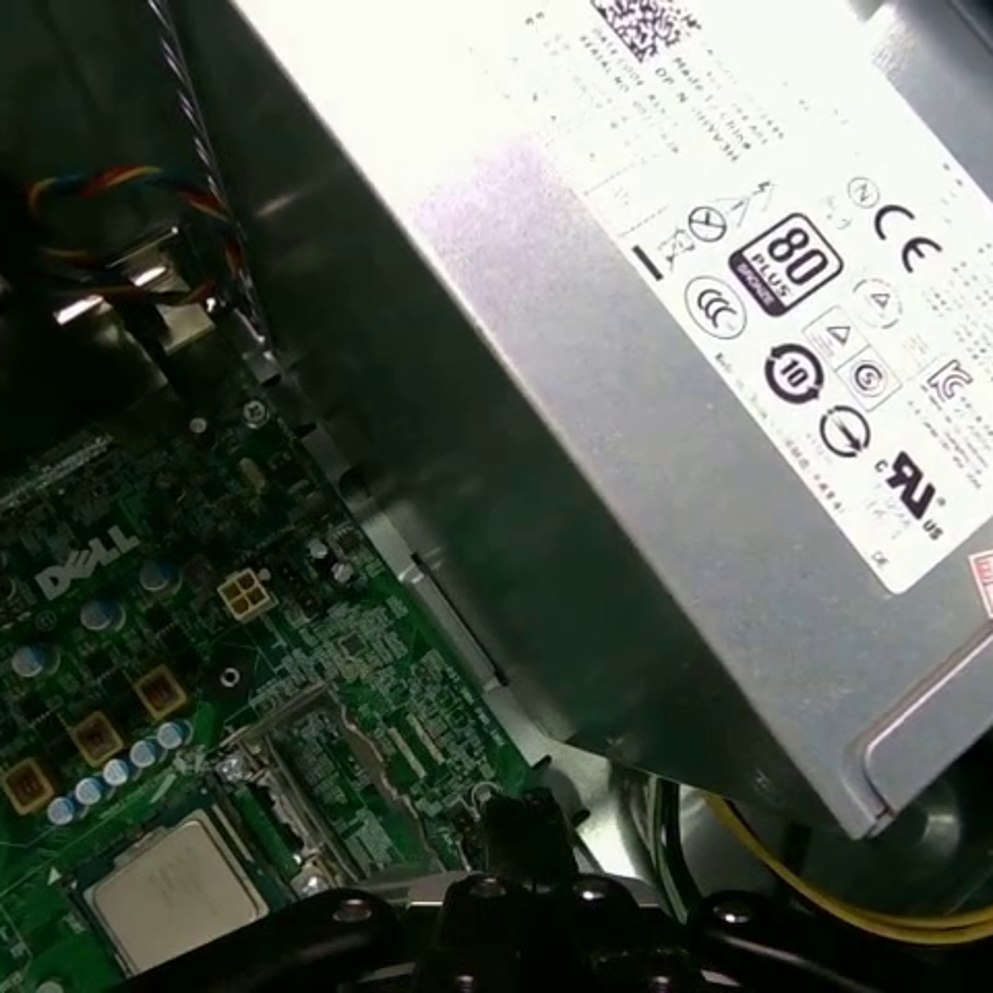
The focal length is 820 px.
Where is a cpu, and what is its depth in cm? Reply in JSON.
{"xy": [174, 894], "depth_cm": 19.4}
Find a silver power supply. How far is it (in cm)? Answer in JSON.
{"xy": [743, 352], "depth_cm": 8.9}
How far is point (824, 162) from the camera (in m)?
0.10
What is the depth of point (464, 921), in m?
0.10
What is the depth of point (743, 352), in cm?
8.9
